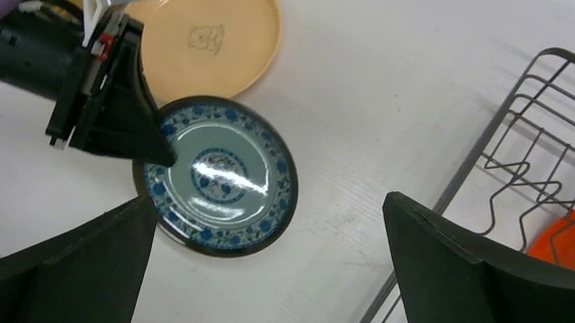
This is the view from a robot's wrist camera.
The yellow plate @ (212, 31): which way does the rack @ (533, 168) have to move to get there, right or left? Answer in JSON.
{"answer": "left"}
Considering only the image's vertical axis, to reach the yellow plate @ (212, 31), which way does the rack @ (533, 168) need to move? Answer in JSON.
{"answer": "up"}
